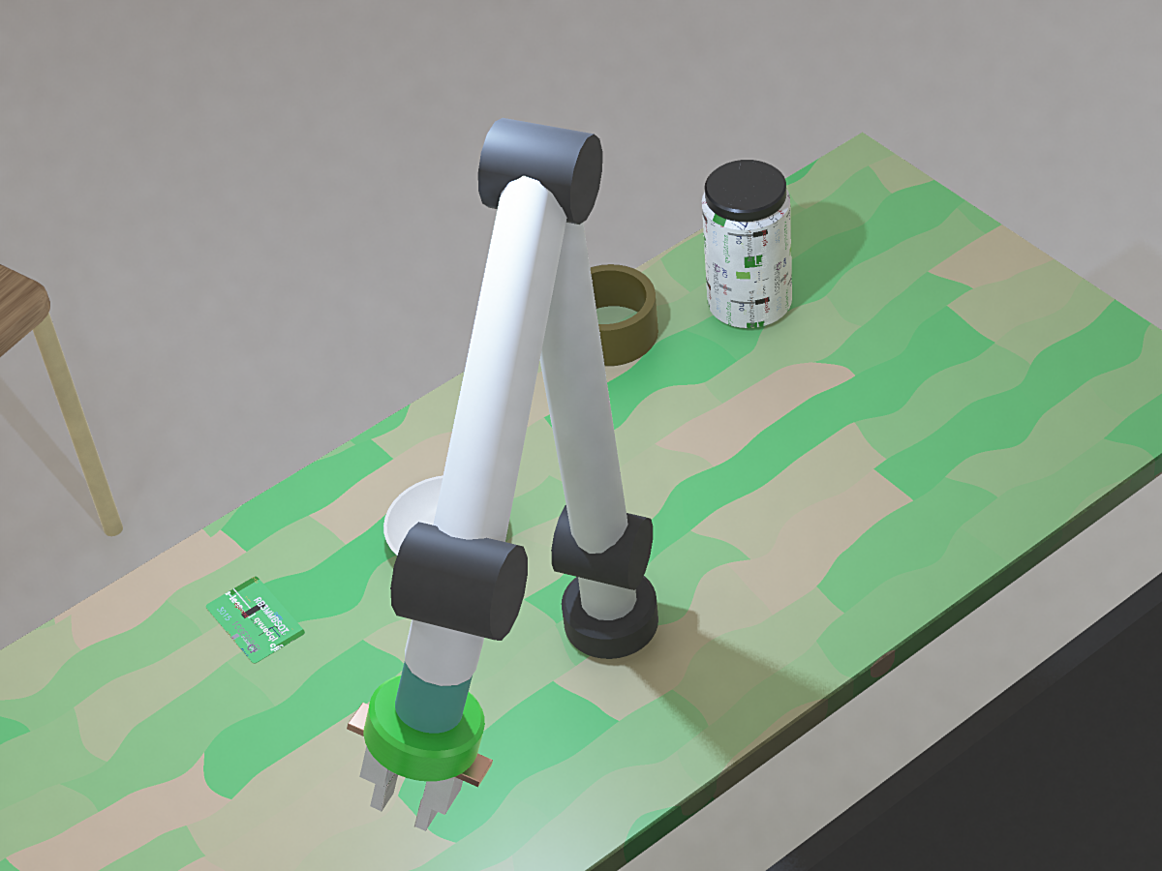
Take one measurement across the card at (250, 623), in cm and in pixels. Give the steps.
Real span ~ 5.2 cm
Endpoints: (233, 638), (277, 600)
Span in pixels = sqrt((277 - 233)**2 + (638 - 600)**2) = 58 px
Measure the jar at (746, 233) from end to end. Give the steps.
Real span ~ 16.4 cm
Endpoints: (745, 160), (748, 327)
Span in pixels = sqrt((748 - 745)**2 + (327 - 160)**2) = 167 px
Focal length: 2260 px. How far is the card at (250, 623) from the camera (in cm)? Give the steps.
Distance = focal length * real span / span in pixels = 2260 * 5.2 / 58 = 202.6 cm
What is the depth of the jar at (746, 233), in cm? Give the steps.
Distance = focal length * real span / span in pixels = 2260 * 16.4 / 167 = 221.9 cm
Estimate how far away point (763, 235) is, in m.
2.12
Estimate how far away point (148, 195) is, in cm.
380.9
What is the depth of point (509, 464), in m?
1.46
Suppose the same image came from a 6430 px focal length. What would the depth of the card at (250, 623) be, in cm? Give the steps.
Distance = focal length * real span / span in pixels = 6430 * 5.2 / 58 = 576.5 cm
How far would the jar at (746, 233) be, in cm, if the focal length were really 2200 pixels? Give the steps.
Distance = focal length * real span / span in pixels = 2200 * 16.4 / 167 = 216.0 cm
